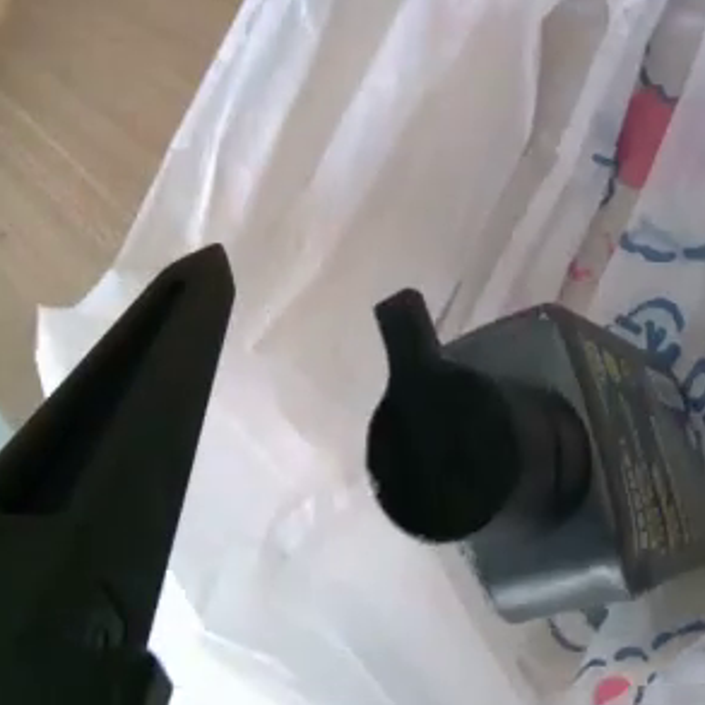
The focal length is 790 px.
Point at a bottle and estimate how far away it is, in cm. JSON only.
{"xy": [535, 458], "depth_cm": 13.3}
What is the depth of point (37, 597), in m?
0.066
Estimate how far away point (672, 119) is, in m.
0.271
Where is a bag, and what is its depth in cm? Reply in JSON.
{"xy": [588, 92], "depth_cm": 28.4}
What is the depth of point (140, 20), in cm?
44.9
